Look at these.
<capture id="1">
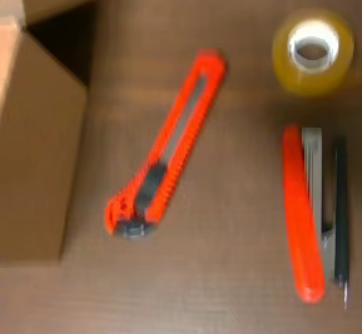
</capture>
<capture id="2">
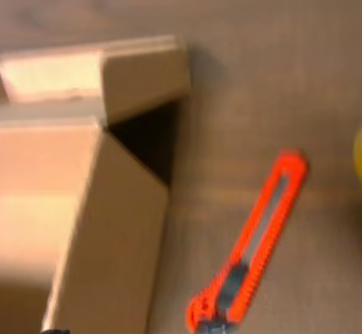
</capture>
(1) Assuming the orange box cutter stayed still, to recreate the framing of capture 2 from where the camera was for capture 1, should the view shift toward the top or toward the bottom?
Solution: Toward the top.
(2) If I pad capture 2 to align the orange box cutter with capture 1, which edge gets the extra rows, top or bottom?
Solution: Bottom.
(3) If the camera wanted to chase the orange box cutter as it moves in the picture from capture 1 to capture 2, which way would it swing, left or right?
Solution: Right.
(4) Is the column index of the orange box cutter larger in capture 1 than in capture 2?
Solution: No.
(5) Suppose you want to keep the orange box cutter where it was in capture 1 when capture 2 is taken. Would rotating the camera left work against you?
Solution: Yes.
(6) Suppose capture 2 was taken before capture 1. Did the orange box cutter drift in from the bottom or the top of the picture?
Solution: The bottom.
